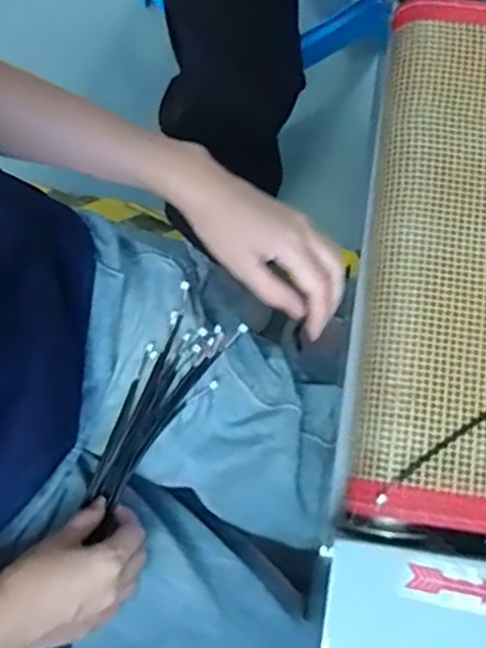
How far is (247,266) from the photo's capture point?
461 millimetres

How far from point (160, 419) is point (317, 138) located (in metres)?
0.798

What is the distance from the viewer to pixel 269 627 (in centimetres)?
57.1

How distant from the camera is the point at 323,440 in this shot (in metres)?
0.629

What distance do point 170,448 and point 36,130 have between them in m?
0.276

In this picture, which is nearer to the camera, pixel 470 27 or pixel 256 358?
pixel 470 27

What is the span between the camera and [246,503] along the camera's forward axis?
0.615 meters

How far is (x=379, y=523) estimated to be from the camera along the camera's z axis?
46.5 cm

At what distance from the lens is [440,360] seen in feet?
1.586

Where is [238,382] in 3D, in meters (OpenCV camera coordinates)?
(-0.002, 0.047, 0.611)

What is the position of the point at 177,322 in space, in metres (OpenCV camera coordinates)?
(-0.052, -0.005, 0.577)

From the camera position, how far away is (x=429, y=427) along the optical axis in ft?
1.541

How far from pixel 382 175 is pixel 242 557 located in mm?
340

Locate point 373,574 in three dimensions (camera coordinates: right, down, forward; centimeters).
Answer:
(8.4, 15.3, 45.3)

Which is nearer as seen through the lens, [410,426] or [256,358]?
[410,426]

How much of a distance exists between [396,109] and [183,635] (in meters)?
0.432

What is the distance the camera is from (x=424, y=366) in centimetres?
48.3

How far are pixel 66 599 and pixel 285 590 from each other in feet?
0.711

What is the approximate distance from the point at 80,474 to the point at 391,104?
381 mm

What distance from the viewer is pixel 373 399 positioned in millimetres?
484
